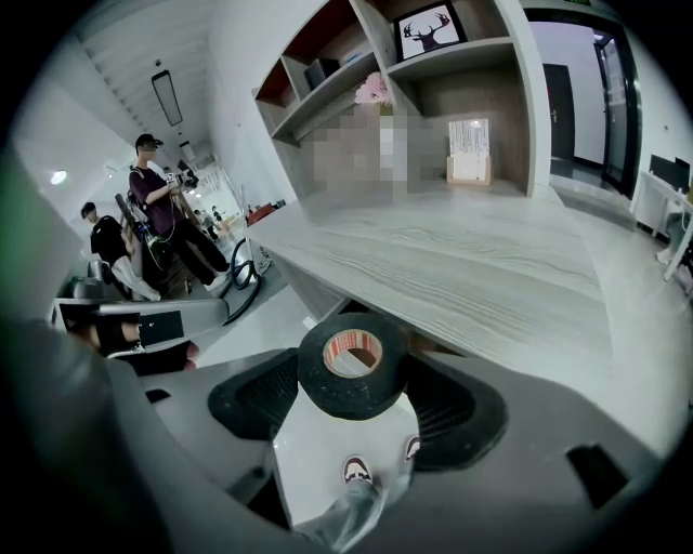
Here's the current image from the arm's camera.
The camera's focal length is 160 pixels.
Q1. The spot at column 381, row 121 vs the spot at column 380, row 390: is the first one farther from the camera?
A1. yes

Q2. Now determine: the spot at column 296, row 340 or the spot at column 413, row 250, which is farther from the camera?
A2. the spot at column 296, row 340

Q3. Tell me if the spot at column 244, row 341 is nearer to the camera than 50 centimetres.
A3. no

